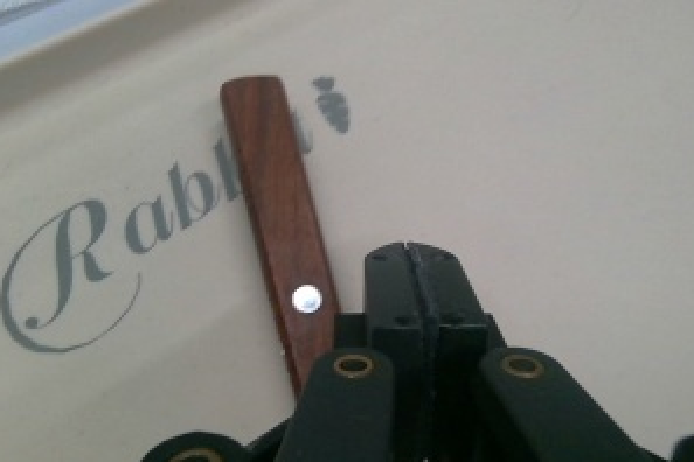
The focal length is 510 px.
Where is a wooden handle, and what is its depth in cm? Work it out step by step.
Position in the image: (253, 96)
Opposite edges: (254, 239), (315, 224)
Size in pixels = sqrt((315 - 254)^2 + (239 - 224)^2) = 63 px
Real size: about 1.5 cm
Depth = focal length * real size / size in pixels = 510 * 1.5 / 63 = 12.1 cm
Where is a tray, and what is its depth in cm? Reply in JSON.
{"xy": [597, 145], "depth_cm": 15.6}
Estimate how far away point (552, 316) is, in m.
0.132
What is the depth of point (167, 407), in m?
0.107
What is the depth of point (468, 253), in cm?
13.4
